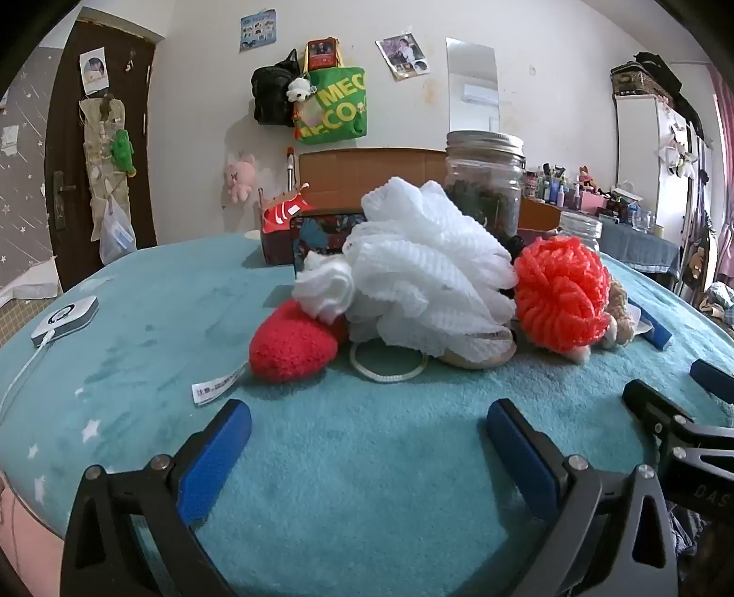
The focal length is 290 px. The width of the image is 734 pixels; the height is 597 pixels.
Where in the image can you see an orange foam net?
[561,298]

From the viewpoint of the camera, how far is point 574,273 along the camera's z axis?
0.105 m

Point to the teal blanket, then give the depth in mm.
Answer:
[368,463], 87 mm

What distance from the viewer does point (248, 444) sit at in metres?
0.093

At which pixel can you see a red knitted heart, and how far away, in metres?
(292, 344), 0.113 metres

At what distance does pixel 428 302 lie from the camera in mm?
119

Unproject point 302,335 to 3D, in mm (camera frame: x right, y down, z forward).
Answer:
(-27, 15, 118)

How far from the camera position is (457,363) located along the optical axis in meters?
0.131

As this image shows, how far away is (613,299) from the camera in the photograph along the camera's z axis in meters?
0.143

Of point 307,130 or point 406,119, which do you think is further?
point 406,119

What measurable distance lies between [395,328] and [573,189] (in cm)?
162.4

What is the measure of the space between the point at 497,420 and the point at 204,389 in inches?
4.98

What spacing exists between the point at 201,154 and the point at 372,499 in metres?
1.737

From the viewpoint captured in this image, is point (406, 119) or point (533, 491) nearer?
point (533, 491)

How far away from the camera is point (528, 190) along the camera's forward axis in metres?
1.180

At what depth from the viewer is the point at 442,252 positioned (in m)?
0.121

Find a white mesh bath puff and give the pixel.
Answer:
(428, 272)

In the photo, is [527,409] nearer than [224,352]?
Yes

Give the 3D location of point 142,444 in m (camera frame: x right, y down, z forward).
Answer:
(-0.096, 0.060, 0.082)

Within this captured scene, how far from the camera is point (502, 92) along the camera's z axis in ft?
3.811
